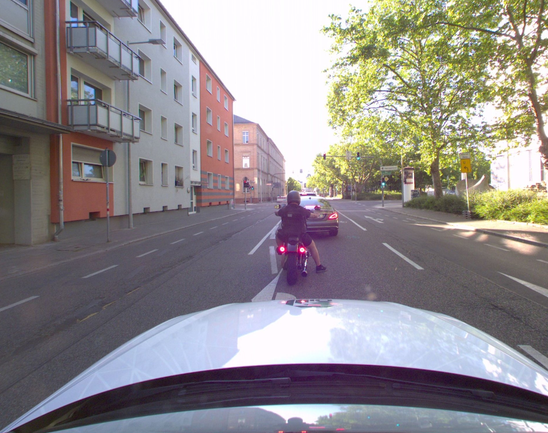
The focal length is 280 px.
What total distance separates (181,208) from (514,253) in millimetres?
17880

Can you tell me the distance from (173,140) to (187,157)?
6.85ft

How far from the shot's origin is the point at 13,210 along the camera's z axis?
10.1 metres

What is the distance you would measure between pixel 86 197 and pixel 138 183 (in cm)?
332

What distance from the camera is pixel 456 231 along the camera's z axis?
10.6 meters

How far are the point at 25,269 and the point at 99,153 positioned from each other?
22.5 ft

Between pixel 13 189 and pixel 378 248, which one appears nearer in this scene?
pixel 378 248

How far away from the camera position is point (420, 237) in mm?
9089

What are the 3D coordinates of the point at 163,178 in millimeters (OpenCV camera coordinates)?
(-6490, -2308, 17762)

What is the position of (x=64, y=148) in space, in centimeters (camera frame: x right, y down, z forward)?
(-722, -239, 1062)

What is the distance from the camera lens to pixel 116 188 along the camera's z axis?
13355 millimetres

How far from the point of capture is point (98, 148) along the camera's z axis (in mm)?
12195

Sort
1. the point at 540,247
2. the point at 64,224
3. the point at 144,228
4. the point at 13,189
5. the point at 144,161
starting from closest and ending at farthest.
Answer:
the point at 540,247, the point at 13,189, the point at 64,224, the point at 144,228, the point at 144,161

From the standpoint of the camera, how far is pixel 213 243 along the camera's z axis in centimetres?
973

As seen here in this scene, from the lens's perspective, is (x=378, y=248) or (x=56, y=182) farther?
(x=56, y=182)

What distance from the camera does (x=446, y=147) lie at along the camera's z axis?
2006 cm

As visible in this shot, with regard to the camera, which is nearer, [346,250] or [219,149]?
[346,250]

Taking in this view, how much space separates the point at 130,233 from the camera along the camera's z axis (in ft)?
41.2

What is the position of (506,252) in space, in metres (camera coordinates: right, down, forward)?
(5.82, 0.91, 6.55)

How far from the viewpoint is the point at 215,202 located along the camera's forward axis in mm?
26277

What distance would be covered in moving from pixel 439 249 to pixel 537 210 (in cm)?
647

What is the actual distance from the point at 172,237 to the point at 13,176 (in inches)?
202

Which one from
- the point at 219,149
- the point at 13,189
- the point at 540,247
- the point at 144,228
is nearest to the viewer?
the point at 540,247
